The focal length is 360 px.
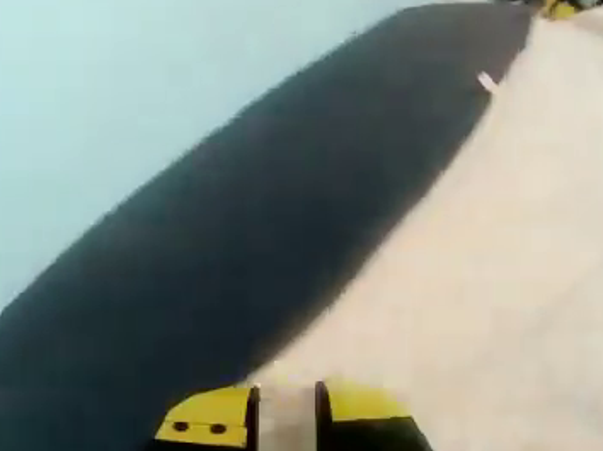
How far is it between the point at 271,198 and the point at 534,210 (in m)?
0.184

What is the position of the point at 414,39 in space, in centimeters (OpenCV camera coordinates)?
(17.0, -27.3, 46.6)

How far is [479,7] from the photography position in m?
0.528

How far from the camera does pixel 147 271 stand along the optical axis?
0.257m

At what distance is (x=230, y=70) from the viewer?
437mm

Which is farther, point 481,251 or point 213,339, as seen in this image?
point 213,339

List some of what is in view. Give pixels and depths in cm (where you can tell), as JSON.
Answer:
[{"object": "black table", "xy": [222, 259], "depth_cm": 23.8}, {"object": "cream towel", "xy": [547, 259]}]

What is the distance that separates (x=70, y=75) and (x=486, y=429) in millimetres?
427

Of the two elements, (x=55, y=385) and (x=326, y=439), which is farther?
(x=55, y=385)

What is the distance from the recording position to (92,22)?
29.0 cm

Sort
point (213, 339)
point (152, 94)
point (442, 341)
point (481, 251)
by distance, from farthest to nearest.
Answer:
point (152, 94), point (213, 339), point (481, 251), point (442, 341)

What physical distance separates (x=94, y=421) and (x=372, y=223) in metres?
0.208

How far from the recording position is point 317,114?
0.362 meters

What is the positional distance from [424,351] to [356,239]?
0.293ft

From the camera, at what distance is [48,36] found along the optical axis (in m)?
0.260

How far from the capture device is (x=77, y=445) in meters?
0.154

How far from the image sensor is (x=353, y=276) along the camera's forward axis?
192mm

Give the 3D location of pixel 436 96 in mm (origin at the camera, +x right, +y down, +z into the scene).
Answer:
(131, -123, 314)
